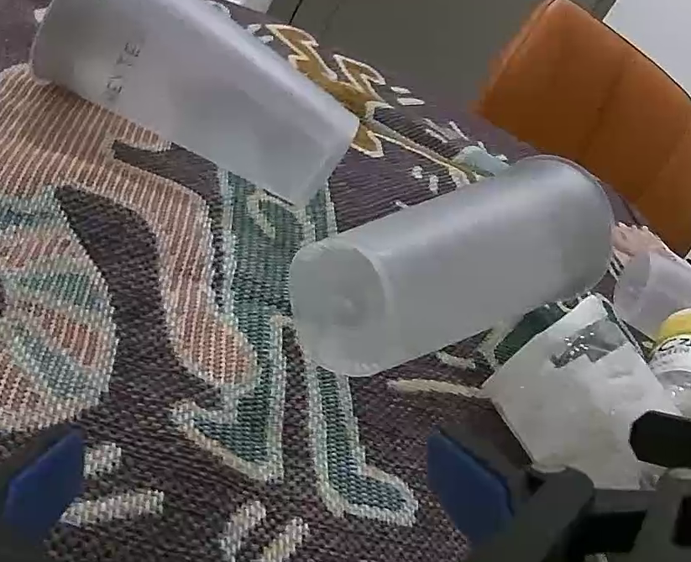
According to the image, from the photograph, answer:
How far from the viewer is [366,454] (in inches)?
8.96

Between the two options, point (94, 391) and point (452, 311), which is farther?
point (452, 311)

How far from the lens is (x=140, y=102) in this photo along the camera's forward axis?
278mm

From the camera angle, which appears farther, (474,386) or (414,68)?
(414,68)

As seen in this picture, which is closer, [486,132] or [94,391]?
[94,391]

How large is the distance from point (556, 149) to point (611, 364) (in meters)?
0.68

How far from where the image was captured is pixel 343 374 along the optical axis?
25.1 centimetres

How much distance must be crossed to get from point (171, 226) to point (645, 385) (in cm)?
21.4

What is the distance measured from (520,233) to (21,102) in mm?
241

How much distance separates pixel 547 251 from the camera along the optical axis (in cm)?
29.8

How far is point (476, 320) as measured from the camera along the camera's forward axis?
278 mm

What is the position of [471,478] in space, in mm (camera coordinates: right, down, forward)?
(27, 40, 124)

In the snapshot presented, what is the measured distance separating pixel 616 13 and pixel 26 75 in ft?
5.96

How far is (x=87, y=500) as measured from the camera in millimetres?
157

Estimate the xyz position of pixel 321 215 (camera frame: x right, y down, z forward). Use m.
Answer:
(-0.012, -0.033, 0.317)

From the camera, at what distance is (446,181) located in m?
0.43

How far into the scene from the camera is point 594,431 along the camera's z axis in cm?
23.9

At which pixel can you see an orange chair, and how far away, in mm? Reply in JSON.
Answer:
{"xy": [602, 119], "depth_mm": 879}

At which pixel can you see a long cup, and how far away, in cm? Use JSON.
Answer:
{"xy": [451, 270], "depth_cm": 24.7}
